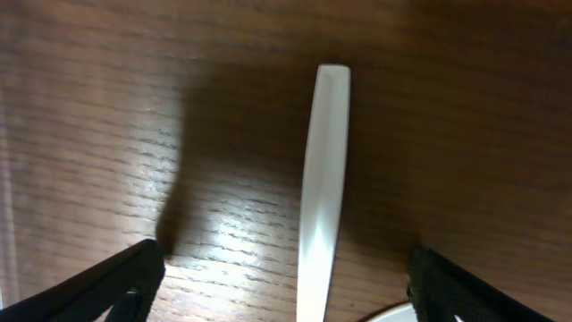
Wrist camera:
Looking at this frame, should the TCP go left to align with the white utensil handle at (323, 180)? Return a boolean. False
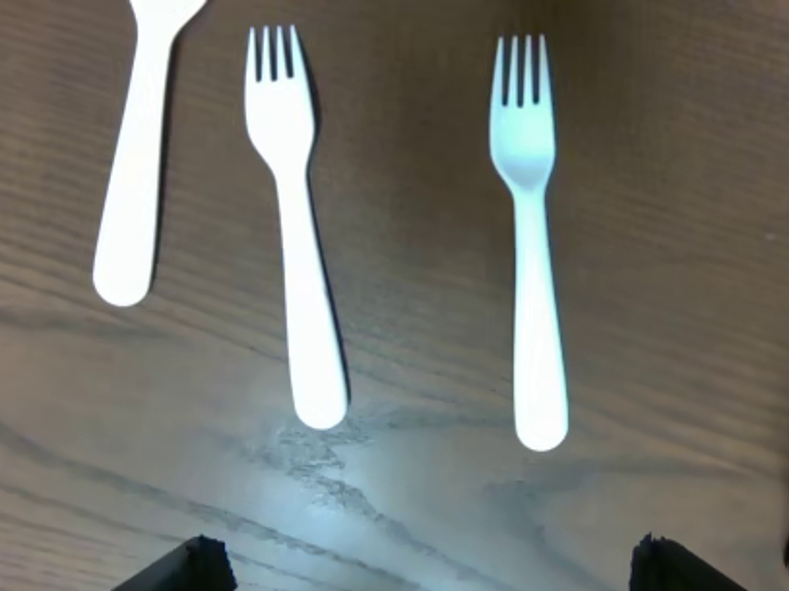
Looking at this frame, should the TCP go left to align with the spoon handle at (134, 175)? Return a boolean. True
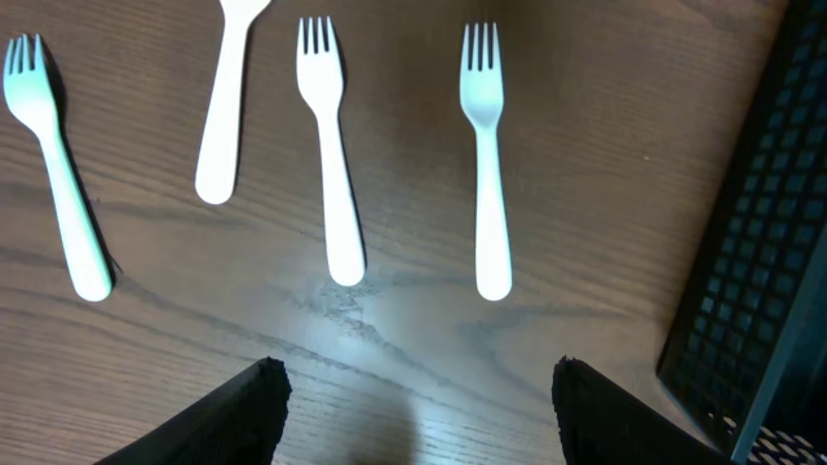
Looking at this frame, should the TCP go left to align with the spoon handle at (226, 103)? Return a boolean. True
